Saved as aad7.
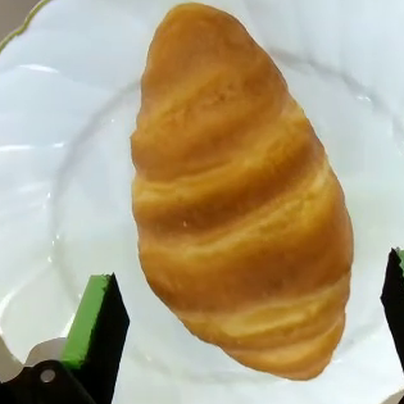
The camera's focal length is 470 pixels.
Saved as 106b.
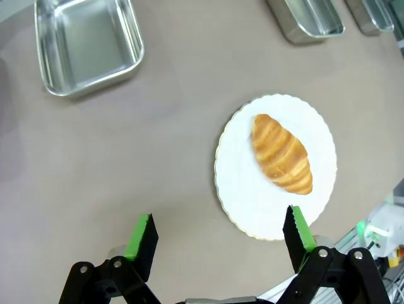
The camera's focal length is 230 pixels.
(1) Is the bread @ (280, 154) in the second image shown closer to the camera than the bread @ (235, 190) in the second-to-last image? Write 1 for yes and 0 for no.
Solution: 0
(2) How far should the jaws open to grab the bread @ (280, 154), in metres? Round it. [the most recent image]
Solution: 0.07 m
